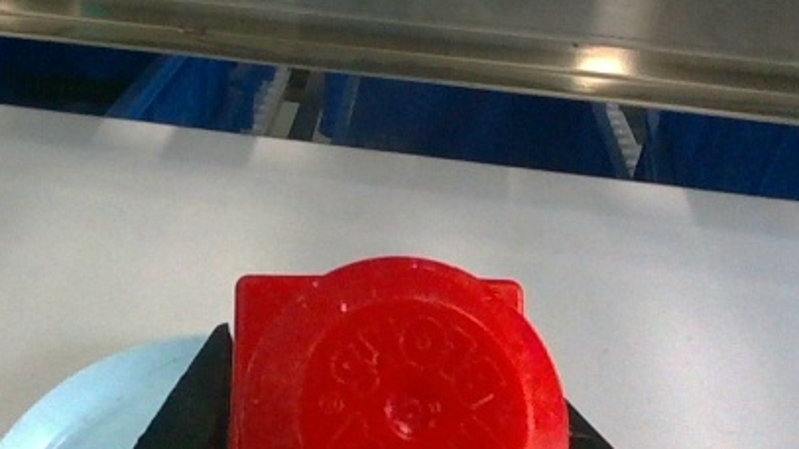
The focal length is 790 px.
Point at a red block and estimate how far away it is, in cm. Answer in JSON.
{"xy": [400, 430], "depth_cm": 6.6}
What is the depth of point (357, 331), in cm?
7.1
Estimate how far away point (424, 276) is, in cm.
7.4
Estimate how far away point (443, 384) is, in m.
0.07
